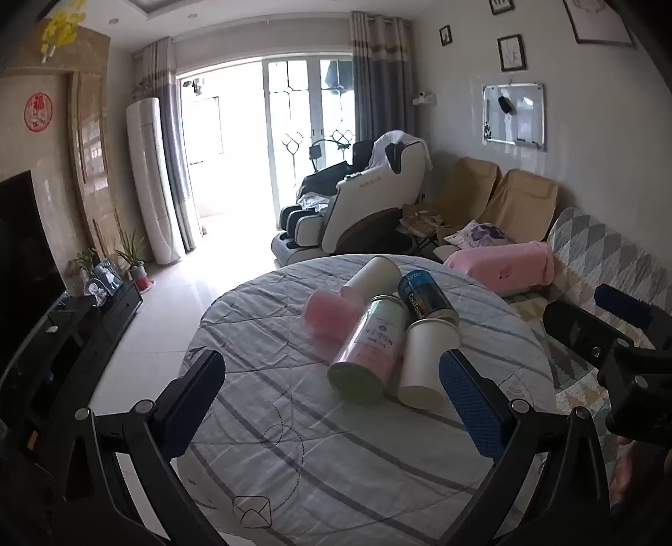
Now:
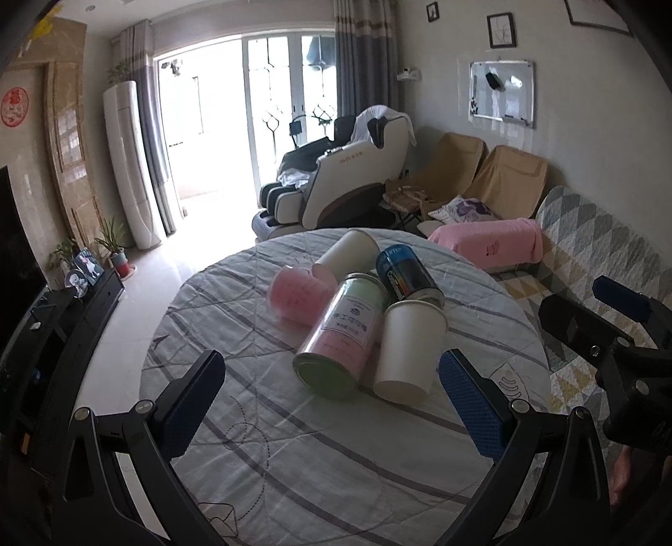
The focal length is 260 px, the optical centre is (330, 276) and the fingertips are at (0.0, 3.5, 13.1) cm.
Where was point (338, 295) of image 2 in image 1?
[367, 314]
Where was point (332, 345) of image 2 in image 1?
[364, 356]
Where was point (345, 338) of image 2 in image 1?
[375, 350]
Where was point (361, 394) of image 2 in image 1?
[386, 400]
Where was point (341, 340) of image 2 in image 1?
[372, 352]
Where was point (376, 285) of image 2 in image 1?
[400, 306]
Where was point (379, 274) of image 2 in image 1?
[401, 296]
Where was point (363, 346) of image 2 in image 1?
[389, 358]
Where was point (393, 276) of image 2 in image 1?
[414, 298]
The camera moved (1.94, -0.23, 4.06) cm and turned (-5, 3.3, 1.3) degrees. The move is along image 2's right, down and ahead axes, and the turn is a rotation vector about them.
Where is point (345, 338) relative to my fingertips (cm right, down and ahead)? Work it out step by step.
In image 1: (375, 350)
Lens distortion: too large to triangulate
Depth by eye ≈ 22.7 cm
Right of the camera ≈ 1.4 cm
Down from the camera ≈ 5.6 cm
Offset = (right, down, depth) − fingertips = (1.4, 5.6, 22.7) − (0.0, 3.5, 13.1) = (1.4, 2.1, 9.6) cm
Between the fingers? no
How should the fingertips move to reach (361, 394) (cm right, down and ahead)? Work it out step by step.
In image 1: (386, 400)
Lens distortion: too large to triangulate
Depth by eye ≈ 24.0 cm
Right of the camera ≈ 3.1 cm
Down from the camera ≈ 11.8 cm
Offset = (right, down, depth) − fingertips = (3.1, 11.8, 24.0) − (0.0, 3.5, 13.1) = (3.1, 8.3, 10.9) cm
Between the fingers? no
